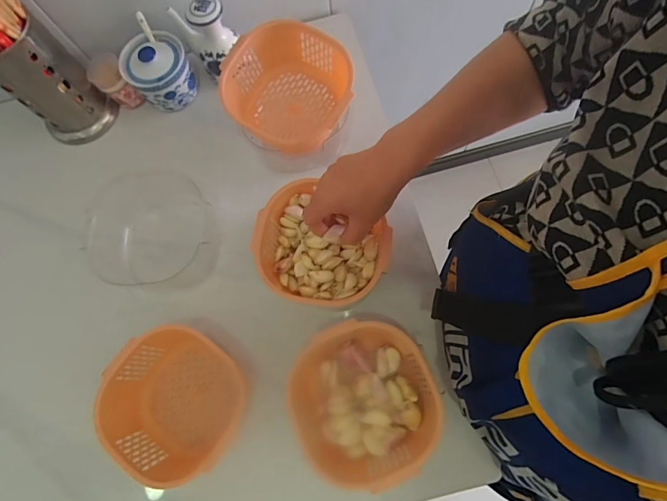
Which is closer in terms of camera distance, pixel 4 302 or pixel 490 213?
pixel 490 213

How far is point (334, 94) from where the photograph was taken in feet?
1.743

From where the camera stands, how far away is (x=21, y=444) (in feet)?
1.592

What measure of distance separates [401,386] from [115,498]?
37.3cm

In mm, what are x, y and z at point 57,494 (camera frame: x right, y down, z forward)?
(-333, 294, 466)

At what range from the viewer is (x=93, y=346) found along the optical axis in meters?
0.526

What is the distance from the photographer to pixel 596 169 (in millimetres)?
223

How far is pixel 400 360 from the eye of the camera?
0.463 metres

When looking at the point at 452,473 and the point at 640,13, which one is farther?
the point at 452,473

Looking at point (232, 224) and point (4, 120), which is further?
point (4, 120)

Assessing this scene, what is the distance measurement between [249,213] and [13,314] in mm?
357

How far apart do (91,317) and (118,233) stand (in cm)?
12.2

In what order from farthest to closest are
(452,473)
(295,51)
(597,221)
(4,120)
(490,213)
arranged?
(4,120), (295,51), (452,473), (490,213), (597,221)

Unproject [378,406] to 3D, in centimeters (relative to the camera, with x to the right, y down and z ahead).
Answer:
(5.2, 17.8, 44.1)

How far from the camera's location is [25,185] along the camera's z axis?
23.49 inches

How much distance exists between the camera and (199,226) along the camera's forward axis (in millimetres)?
560

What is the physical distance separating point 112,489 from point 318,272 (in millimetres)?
367

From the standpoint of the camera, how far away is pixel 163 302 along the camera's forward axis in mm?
527

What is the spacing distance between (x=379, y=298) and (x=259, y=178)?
0.796ft

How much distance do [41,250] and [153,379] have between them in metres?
0.262

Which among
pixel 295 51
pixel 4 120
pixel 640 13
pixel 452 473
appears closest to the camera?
pixel 640 13

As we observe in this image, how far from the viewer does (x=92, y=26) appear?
1.844ft

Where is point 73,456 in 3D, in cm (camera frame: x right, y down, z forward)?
(-32.4, 25.6, 48.1)
